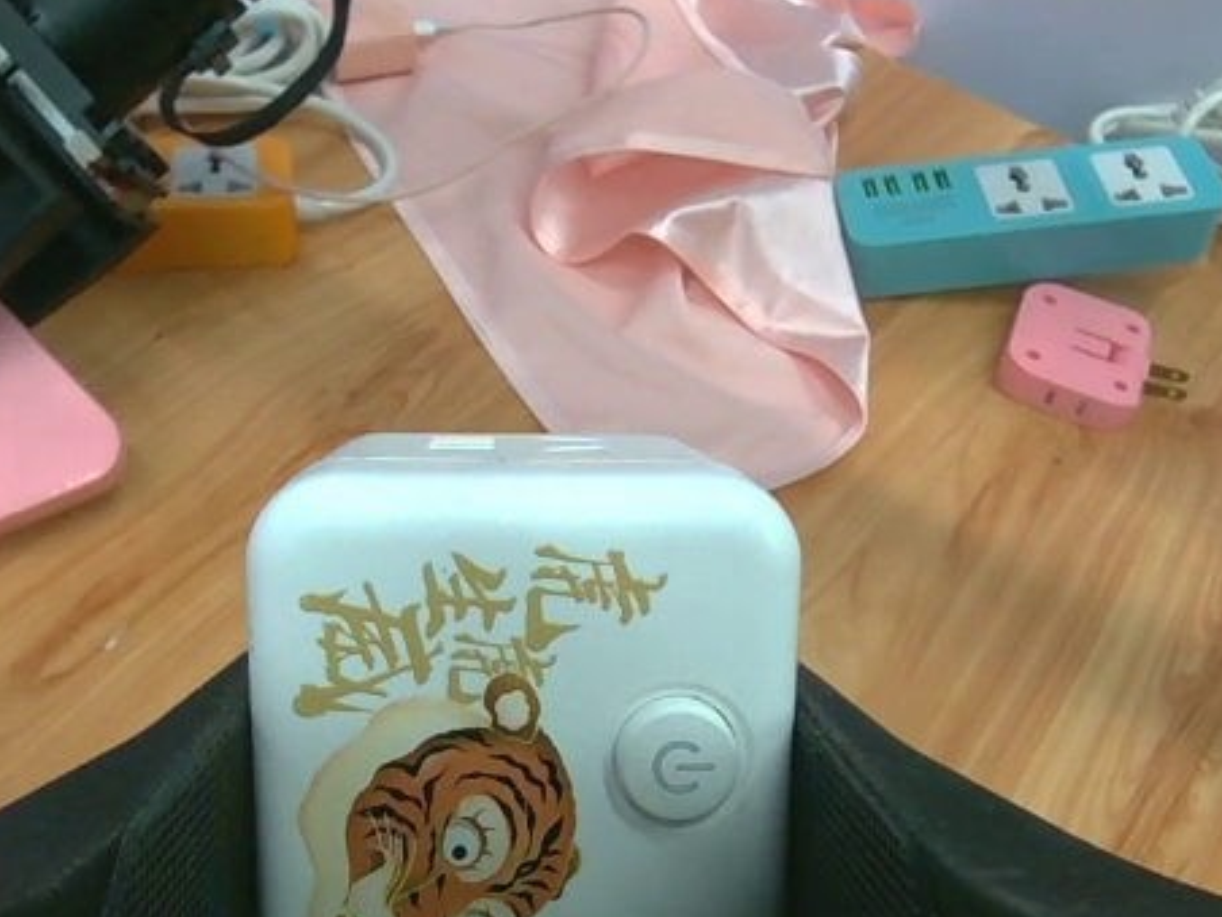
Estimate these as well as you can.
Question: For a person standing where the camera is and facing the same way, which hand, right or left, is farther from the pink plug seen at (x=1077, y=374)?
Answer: left

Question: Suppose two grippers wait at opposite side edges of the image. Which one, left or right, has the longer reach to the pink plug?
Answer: left

